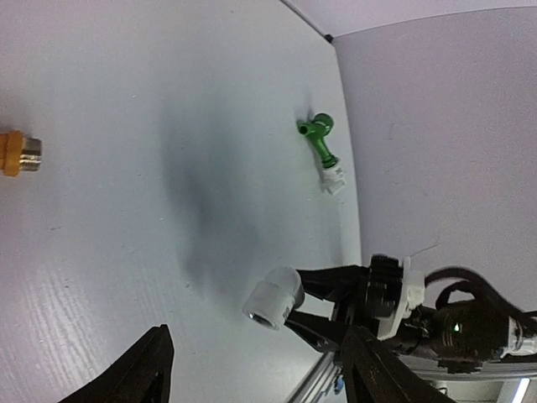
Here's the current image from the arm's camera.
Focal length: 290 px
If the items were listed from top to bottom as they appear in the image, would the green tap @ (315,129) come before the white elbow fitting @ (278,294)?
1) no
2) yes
2)
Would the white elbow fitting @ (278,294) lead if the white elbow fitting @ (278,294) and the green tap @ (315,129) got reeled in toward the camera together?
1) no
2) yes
2)
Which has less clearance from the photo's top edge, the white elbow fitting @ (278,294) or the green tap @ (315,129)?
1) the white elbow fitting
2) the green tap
2)
